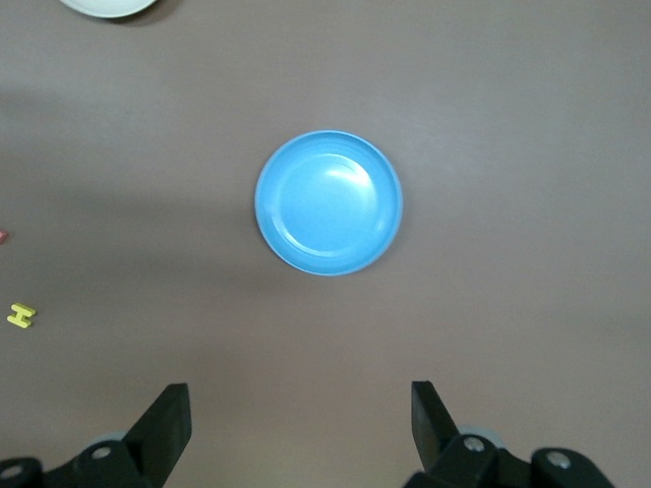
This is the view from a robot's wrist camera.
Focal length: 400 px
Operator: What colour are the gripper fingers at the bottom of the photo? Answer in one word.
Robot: Black
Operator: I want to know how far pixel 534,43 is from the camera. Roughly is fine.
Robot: ~513 mm
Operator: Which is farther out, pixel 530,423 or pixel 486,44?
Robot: pixel 530,423
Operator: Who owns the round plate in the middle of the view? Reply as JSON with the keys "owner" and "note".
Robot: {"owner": null, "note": "The photo doesn't show who owns the plate."}
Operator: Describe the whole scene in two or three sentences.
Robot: A blue plate sits on a plain, greyish-brown surface, with part of a white round dish cut off at the top left. A small yellow H-shaped piece lies near the left edge, with a bit of something reddish above it. Two black gripper fingers reach in from the bottom of the view.
